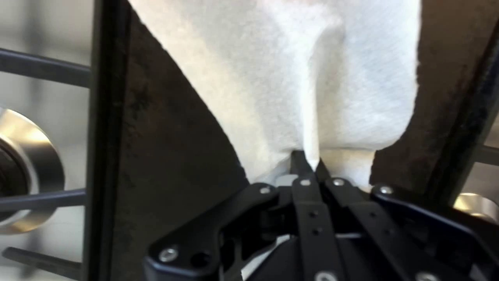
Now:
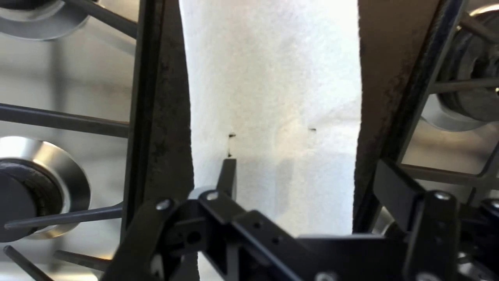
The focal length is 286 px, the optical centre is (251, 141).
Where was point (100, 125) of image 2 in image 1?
[61, 70]
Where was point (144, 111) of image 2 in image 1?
[115, 38]
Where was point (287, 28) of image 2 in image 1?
out of view
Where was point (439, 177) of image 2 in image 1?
out of view
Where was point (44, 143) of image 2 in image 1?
[10, 111]
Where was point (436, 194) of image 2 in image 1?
on the gripper
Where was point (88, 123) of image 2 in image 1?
[44, 66]
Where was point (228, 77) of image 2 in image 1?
out of view
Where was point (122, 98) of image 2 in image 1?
hidden
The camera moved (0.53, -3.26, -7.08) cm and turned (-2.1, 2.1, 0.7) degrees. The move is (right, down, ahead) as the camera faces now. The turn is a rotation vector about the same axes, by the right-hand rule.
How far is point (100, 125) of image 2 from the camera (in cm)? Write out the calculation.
Same point in image 1: (61, 70)
Lens distortion: small
With the camera's turn undone = (61, 70) rotated by (2.1, -2.1, -0.7) degrees = (43, 59)
Parallax in y = 59 − 125 = -66 px
Pixels from centre = 59 − 141 = -82 px
Depth = (focal length × move down − pixels from centre × move ahead) ÷ parallax = (286 × (-3.26) − (-82) × (-7.08)) ÷ (-66) = (-932.36 − 580.56) ÷ (-66) = -1512.92 ÷ (-66) = 22.9 cm
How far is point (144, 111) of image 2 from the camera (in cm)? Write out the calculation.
Same point in image 1: (115, 38)
Lens distortion: small
With the camera's turn undone = (115, 38) rotated by (2.1, -2.1, -0.7) degrees = (99, 26)
Parallax in y = 26 − 111 = -85 px
Pixels from centre = 26 − 141 = -115 px
Depth = (focal length × move down − pixels from centre × move ahead) ÷ parallax = (286 × (-3.26) − (-115) × (-7.08)) ÷ (-85) = (-932.36 − 814.2) ÷ (-85) = -1746.56 ÷ (-85) = 20.5 cm
